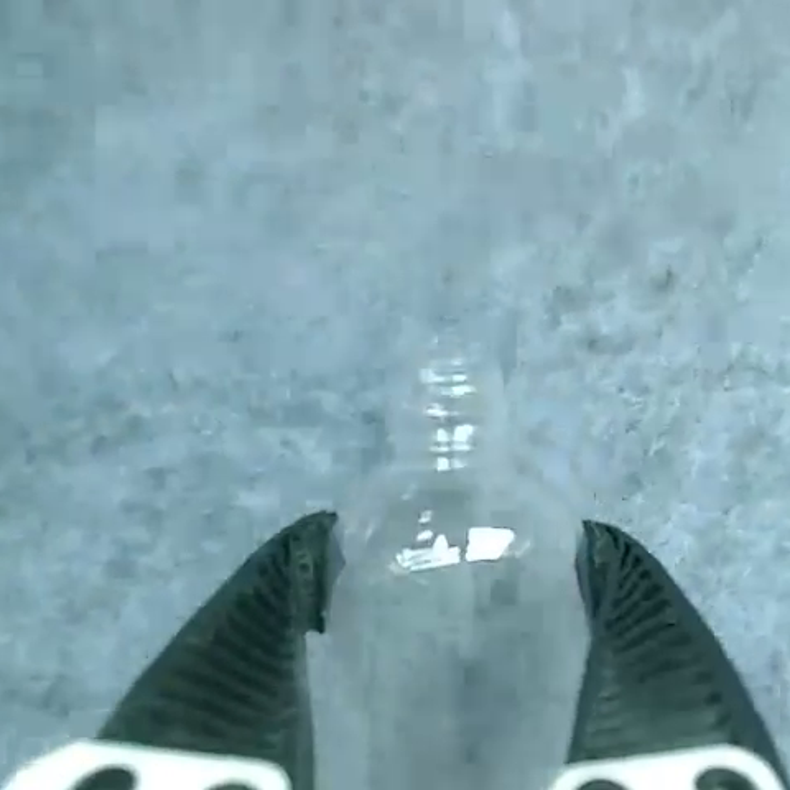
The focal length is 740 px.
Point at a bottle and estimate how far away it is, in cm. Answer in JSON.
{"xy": [458, 624], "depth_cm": 12.0}
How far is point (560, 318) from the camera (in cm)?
12.7
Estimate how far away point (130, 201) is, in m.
0.119
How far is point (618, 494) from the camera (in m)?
0.131
